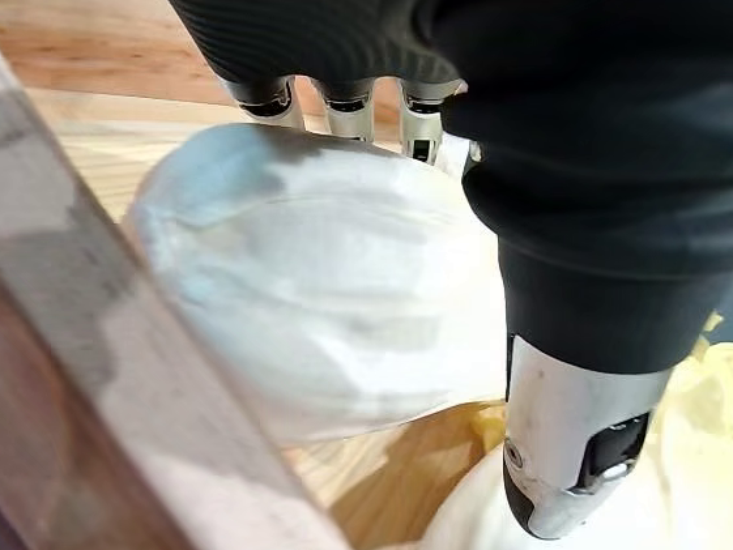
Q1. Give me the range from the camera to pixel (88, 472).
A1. 7.2 cm.

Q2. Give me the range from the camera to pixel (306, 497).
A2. 7.7 cm.

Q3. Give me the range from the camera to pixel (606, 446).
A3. 6.8 cm.

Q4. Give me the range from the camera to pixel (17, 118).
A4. 9.4 cm.

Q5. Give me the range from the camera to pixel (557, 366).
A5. 6.5 cm.

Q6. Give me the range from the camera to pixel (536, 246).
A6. 5.5 cm.

